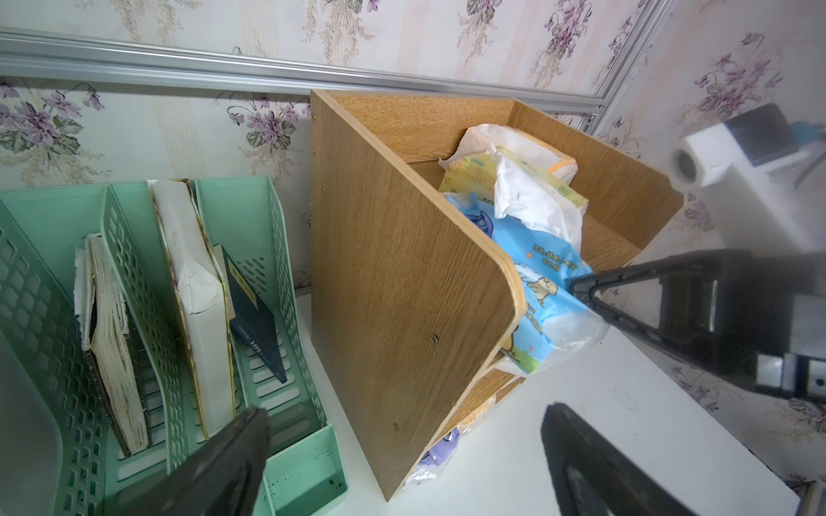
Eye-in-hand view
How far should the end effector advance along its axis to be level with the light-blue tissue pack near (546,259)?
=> Depth-wise, along the approach, the light-blue tissue pack near (546,259) lies in front of the fingers by 0.124 metres.
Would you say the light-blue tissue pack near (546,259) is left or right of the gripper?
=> Relative to the end effector, the light-blue tissue pack near (546,259) falls on the right.
